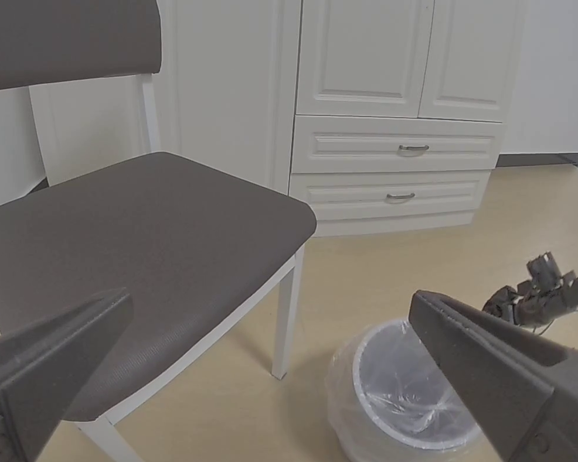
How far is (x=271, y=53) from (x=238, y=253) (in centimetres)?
60.1

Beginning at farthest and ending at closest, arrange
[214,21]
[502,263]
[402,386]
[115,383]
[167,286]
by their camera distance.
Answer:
[502,263], [214,21], [402,386], [167,286], [115,383]

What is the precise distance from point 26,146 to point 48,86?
1.357 ft

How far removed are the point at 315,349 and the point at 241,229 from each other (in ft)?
1.58

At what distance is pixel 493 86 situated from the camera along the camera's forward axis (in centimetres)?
85.0

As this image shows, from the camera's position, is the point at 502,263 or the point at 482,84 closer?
the point at 482,84

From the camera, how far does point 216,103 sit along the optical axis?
0.76m

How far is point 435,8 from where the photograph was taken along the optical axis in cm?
67.3

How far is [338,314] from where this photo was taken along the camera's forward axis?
0.84 metres

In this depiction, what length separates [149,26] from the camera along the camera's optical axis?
0.43 meters

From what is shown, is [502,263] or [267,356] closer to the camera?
[267,356]

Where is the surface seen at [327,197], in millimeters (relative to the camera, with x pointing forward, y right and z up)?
(999, 129, 109)

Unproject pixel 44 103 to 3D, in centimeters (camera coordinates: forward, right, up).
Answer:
(66.4, -71.4, 32.7)

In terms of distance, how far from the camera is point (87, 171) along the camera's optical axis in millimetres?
813

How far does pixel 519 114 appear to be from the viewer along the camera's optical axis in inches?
61.02

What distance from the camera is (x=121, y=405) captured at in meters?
0.24

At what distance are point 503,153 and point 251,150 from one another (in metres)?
1.73

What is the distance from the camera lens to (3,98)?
702mm

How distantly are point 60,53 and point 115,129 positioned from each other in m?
0.45

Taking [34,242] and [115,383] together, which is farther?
[34,242]

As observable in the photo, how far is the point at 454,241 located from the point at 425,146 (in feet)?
1.36

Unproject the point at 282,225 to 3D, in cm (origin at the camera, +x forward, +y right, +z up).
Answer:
(39.3, -0.8, 0.6)

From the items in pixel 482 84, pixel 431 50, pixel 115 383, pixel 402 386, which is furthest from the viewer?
pixel 482 84
